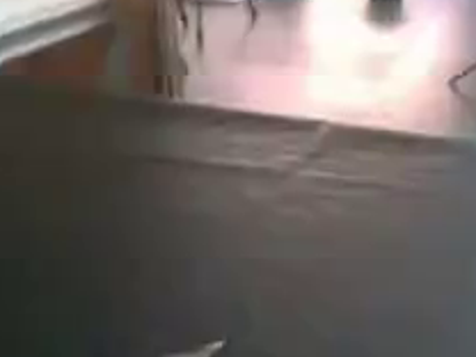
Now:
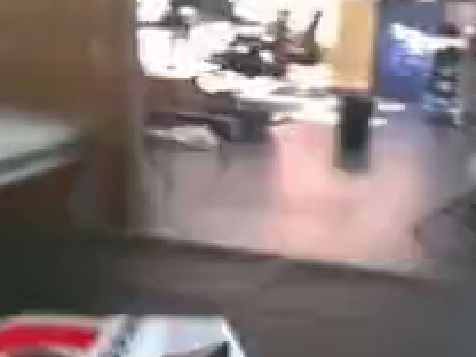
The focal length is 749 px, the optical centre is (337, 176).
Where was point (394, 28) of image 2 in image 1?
out of view
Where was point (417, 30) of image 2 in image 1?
out of view
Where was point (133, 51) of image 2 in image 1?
out of view
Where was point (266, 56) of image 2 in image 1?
out of view
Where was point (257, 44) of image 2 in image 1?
out of view
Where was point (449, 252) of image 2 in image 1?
out of view
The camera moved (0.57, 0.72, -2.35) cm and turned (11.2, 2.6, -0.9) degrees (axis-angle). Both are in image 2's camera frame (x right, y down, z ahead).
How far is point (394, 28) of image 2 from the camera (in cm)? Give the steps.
In image 1: out of view, so can't triangulate
Depth ≈ 618.8 cm
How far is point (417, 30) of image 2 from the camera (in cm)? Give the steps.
In image 1: out of view, so can't triangulate
Depth ≈ 622.6 cm
